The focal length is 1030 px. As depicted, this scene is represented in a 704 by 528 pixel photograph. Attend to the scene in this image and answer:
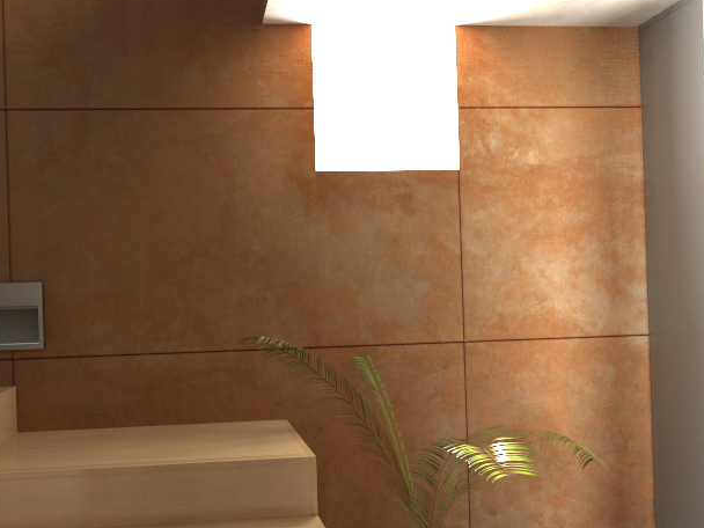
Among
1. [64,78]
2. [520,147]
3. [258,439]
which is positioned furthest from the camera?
[520,147]

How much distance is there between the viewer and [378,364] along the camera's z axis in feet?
13.7

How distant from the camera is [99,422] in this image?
401cm

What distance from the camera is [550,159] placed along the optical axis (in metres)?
4.34

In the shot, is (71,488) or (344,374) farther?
(344,374)

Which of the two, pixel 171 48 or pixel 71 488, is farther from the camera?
pixel 171 48

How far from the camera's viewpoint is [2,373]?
396cm

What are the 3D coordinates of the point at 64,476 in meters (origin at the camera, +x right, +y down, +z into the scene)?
(-0.85, 0.63, 3.02)

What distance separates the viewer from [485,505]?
4239 millimetres

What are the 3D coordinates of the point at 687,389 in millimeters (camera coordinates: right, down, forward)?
(1316, 494, 4032)

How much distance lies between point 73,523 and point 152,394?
1060mm

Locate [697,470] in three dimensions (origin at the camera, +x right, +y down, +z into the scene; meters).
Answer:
(1.34, 0.80, 3.96)

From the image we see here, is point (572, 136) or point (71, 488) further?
point (572, 136)

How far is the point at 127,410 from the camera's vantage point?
13.2ft

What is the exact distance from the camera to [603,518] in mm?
4314

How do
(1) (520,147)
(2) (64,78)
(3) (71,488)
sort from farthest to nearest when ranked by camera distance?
(1) (520,147) → (2) (64,78) → (3) (71,488)

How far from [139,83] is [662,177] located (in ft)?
7.03

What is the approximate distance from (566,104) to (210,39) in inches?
59.3

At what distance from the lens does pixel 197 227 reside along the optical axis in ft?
13.4

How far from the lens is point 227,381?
13.4 ft

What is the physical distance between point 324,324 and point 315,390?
10.6 inches

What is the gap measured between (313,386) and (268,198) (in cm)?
78

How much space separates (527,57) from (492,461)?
5.56ft
